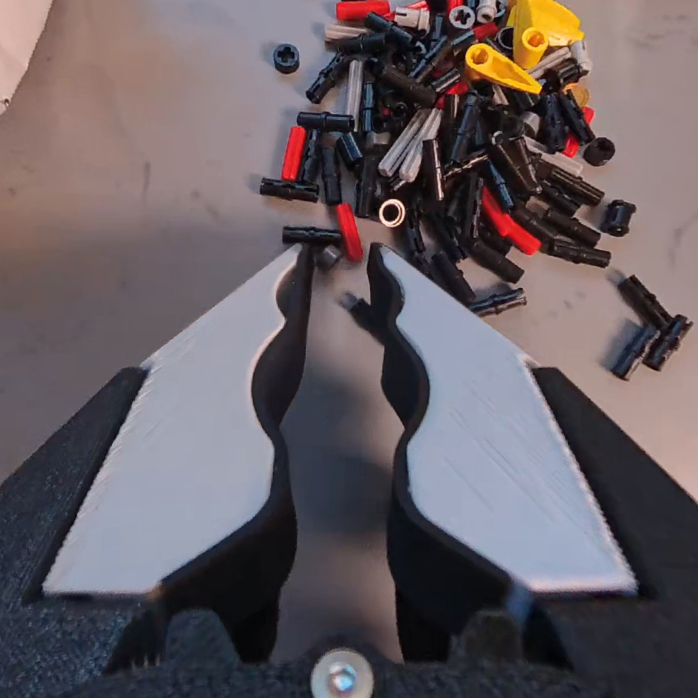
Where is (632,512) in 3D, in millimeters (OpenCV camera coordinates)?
(35, 20, 73)

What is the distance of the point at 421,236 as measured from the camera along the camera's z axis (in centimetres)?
15.7

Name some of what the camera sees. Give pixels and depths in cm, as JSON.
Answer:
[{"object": "grey table", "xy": [34, 367], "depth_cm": 15.5}]

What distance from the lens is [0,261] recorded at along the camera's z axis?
0.516 feet

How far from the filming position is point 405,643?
0.149 metres

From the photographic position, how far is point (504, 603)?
6.6cm

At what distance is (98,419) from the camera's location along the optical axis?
0.086m

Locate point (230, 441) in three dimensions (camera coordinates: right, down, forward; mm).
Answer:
(-17, 13, 82)

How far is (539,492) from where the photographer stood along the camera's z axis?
0.248 feet

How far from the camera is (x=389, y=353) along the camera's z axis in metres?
0.107

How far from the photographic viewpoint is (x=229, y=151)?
16.2cm
